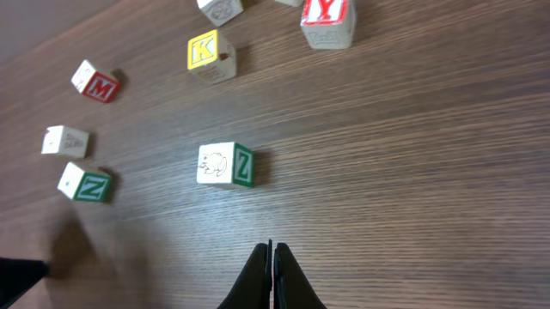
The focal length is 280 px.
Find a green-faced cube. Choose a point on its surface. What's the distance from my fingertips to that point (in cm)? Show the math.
Where the fingertips would meet: pixel (271, 256), depth ≈ 9.5 cm
Green-faced cube: pixel (226, 158), depth ≈ 19.6 cm
Ahead = object depth - fingertip depth = 19.6 - 9.5 = 10.1 cm
Right of the fingertips ≈ -3.2 cm
Down from the fingertips ≈ -3.2 cm
Total distance = √(ahead² + right² + down²) = √(10.1² + (-3.2)² + (-3.2)²) = 11.1 cm
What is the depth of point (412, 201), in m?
0.171
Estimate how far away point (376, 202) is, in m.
0.179
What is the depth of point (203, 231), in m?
0.227
